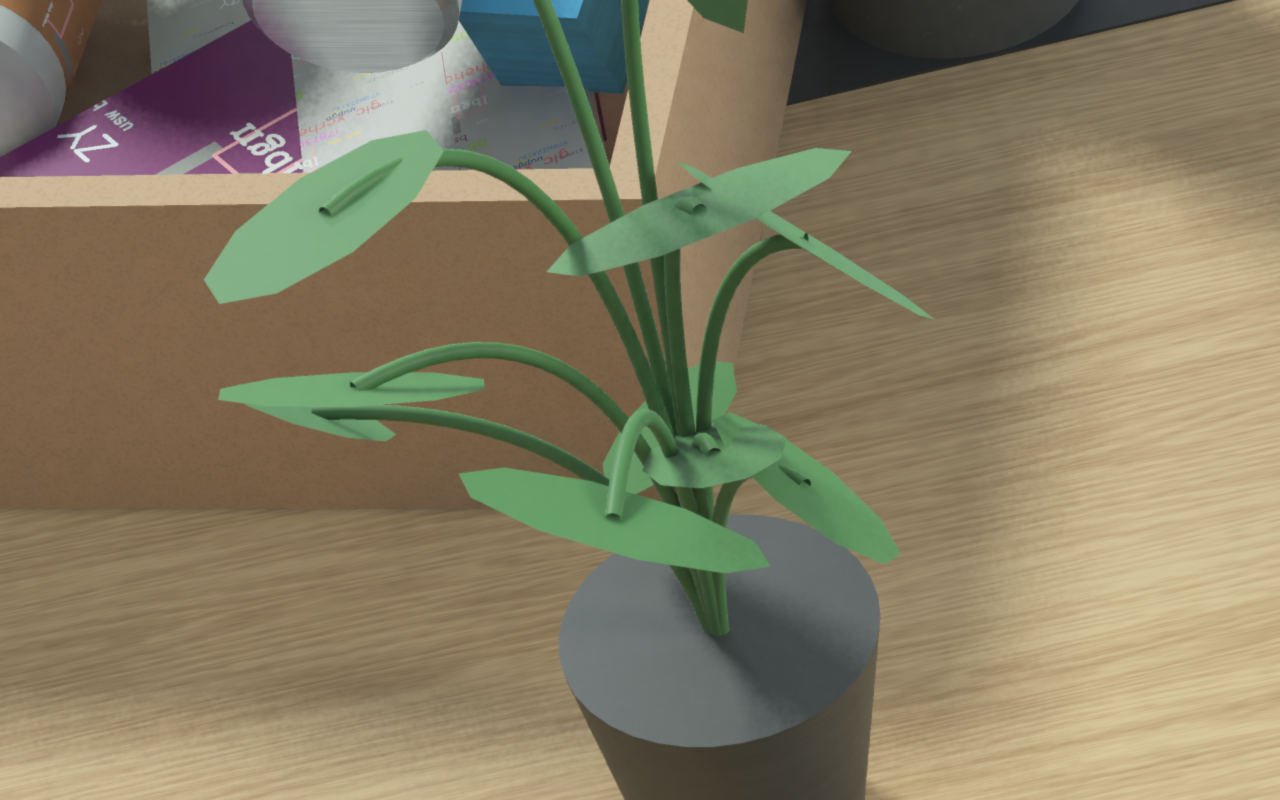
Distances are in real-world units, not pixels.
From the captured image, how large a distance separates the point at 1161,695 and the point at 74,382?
33.4 centimetres

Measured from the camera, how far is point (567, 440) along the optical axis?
1.26 m

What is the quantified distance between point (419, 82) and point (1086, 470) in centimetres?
25.4

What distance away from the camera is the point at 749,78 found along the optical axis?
1.34 metres

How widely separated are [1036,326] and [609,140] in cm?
17.1

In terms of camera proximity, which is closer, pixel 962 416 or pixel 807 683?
pixel 807 683

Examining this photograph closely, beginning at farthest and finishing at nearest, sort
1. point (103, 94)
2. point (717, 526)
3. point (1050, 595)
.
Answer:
point (103, 94) → point (1050, 595) → point (717, 526)

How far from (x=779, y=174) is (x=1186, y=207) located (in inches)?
14.64

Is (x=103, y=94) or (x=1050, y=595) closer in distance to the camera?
(x=1050, y=595)

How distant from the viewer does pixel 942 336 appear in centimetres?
131.5

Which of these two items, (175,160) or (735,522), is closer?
(735,522)

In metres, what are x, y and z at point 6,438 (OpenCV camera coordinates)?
(-0.191, 0.012, 1.296)

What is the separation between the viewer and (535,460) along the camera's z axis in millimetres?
1269

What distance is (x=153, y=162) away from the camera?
136.4cm

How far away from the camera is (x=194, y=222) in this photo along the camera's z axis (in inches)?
48.18

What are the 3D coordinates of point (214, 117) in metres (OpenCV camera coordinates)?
(-0.136, -0.090, 1.377)

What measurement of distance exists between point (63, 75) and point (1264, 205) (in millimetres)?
389

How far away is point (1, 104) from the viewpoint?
1373mm

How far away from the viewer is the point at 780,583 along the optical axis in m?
1.14

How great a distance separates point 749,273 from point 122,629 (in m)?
0.23

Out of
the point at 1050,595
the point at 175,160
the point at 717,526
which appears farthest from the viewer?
the point at 175,160

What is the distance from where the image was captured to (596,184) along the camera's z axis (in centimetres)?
120.0

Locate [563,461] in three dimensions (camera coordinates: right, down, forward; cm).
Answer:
(-1.9, 1.6, 108.9)
